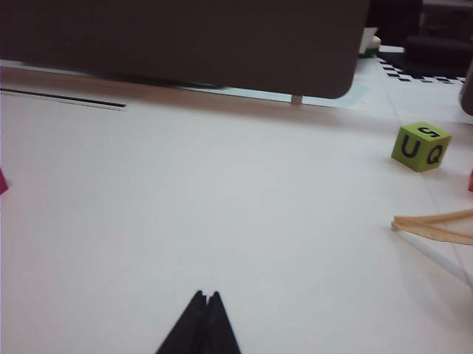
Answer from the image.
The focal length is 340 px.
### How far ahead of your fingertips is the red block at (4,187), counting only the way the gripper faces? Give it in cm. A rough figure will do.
The approach depth from the fingertips to the red block at (4,187) is about 27 cm.

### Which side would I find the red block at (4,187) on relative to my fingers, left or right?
Aligning the TCP with the red block at (4,187) requires a shift to the left.

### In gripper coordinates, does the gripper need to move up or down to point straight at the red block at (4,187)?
In the gripper's own frame, the vertical direction toward the red block at (4,187) is down.

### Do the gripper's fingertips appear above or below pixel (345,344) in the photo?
The gripper's fingertips appear above pixel (345,344) in the photo.

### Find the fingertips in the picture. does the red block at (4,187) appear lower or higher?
In the picture, the red block at (4,187) appears higher than the fingertips.

